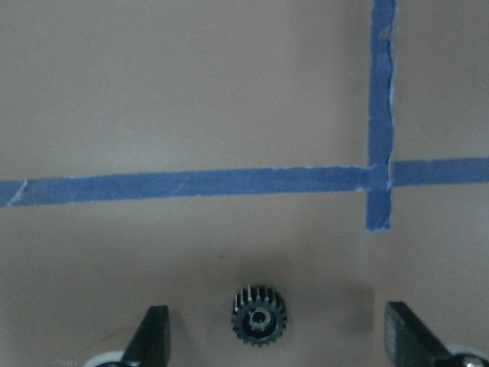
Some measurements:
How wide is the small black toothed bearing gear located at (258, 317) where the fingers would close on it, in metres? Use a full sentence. To fit around the small black toothed bearing gear located at (258, 317), the fingers should spread 0.021 metres.
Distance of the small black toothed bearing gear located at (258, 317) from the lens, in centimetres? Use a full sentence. The depth of the small black toothed bearing gear located at (258, 317) is 14.0 centimetres.
